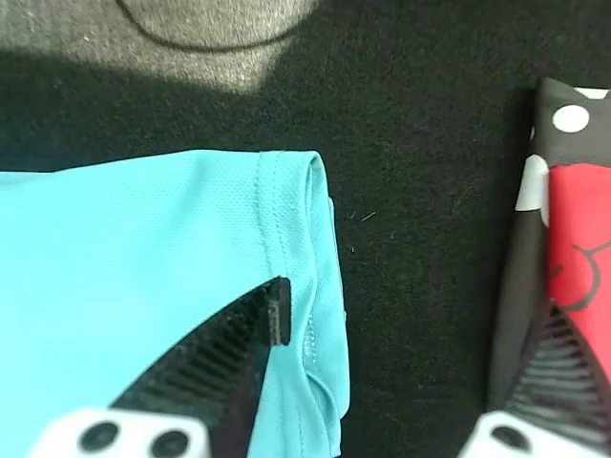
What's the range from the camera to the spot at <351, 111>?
180 mm
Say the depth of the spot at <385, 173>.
184 mm
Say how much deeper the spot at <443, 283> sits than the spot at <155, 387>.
106 mm
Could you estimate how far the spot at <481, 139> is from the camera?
181 mm
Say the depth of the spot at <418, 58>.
176 mm
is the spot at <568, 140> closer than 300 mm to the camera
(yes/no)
yes
